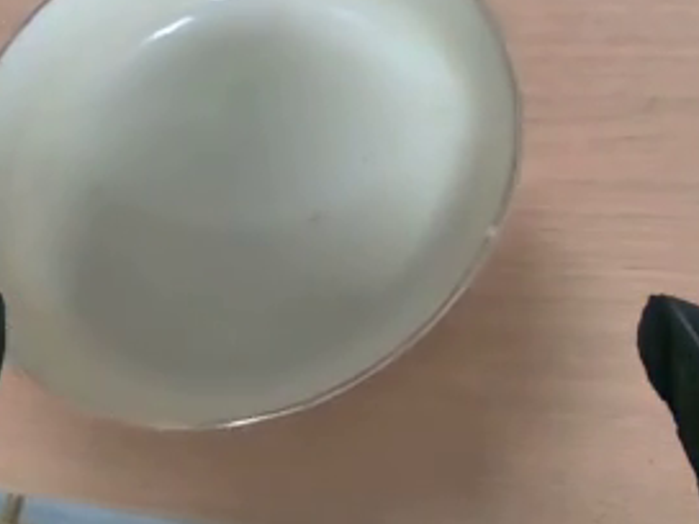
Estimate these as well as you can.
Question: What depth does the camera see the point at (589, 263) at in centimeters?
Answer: about 19.8 centimeters

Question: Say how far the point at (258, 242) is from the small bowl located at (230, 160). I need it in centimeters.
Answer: about 2.6 centimeters

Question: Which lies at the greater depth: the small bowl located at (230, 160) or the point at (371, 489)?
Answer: the small bowl located at (230, 160)

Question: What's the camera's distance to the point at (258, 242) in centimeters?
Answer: about 21.1 centimeters

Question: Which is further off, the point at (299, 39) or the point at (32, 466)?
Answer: the point at (299, 39)

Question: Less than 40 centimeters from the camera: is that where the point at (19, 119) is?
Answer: yes

